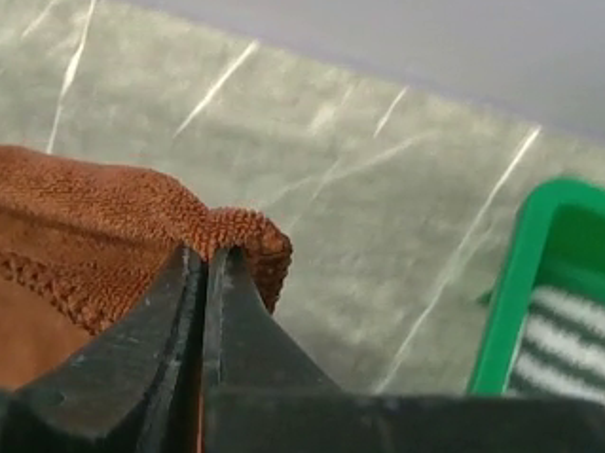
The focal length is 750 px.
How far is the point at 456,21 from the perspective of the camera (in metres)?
0.327

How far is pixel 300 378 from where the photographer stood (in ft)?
0.274

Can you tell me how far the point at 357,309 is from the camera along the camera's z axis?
353mm

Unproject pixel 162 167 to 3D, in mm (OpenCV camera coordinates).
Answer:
(-70, -29, 365)

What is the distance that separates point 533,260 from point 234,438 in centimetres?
28.3

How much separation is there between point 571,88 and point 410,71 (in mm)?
75

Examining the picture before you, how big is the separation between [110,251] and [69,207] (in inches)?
0.61

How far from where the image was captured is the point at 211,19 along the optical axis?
1.253ft

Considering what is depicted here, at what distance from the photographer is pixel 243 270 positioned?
12.8cm

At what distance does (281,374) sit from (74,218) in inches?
4.08

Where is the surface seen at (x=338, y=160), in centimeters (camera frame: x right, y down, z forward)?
(1.7, -3.3, 37.2)

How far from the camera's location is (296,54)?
15.20 inches

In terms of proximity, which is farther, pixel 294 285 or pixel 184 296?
pixel 294 285

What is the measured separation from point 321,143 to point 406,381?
120 mm

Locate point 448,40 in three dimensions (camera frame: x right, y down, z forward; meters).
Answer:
(0.066, -0.085, 0.341)

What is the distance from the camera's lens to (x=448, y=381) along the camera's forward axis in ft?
1.139

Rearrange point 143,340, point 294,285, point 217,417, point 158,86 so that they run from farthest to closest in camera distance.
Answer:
point 158,86 > point 294,285 > point 143,340 > point 217,417

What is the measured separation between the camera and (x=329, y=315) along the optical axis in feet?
1.153

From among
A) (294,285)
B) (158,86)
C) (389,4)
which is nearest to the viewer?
(389,4)

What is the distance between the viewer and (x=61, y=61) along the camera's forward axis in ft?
1.238

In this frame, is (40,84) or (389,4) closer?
(389,4)

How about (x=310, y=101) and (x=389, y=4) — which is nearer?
(x=389, y=4)

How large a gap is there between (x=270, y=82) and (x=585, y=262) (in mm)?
172
